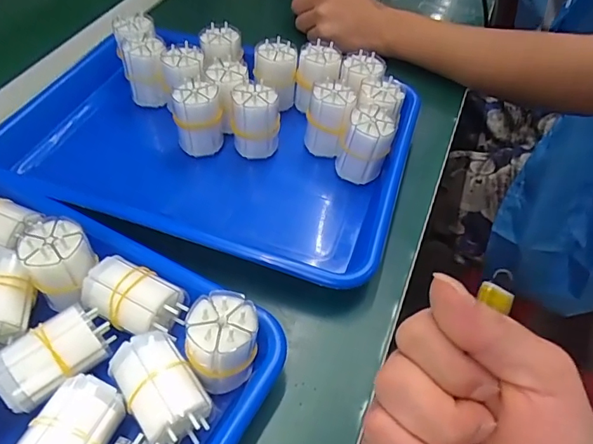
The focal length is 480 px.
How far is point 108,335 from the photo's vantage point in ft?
0.984

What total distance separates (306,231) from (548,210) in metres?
0.439

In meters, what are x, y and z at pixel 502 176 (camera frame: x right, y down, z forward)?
(0.301, -0.066, 0.707)

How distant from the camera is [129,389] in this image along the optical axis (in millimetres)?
269

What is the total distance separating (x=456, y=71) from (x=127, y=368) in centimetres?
43.2

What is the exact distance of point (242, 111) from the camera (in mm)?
389

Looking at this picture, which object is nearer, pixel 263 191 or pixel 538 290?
pixel 263 191

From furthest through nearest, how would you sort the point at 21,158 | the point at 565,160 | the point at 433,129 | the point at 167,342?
the point at 565,160, the point at 433,129, the point at 21,158, the point at 167,342

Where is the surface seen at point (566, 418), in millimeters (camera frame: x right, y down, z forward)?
(106, 77, 190)

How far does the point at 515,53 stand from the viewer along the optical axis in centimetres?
48.1

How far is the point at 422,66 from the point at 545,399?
41.9 centimetres

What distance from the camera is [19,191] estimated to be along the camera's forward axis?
36.3 centimetres

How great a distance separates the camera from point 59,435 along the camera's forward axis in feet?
0.782

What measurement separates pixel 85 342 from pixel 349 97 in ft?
0.879

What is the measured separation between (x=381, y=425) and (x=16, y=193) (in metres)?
0.311

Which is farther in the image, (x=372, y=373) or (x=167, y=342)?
(x=372, y=373)

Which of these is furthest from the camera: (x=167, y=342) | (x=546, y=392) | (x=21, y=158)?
(x=21, y=158)

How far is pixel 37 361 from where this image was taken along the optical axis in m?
0.270

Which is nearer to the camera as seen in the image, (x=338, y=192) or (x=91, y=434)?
(x=91, y=434)

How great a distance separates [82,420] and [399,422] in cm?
16.0

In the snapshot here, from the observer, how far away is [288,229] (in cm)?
38.5

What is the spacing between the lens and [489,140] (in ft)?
2.843

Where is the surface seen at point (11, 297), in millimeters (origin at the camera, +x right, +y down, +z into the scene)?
(-175, 47, 298)
